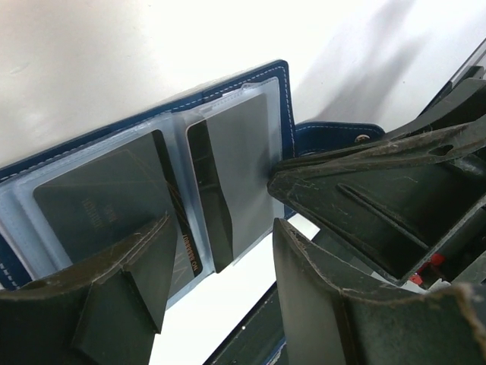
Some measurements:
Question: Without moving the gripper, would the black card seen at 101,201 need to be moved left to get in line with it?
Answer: nope

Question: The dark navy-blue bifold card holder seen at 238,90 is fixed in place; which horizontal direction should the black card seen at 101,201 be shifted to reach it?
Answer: right

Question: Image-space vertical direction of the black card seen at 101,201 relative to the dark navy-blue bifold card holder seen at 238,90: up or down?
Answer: down

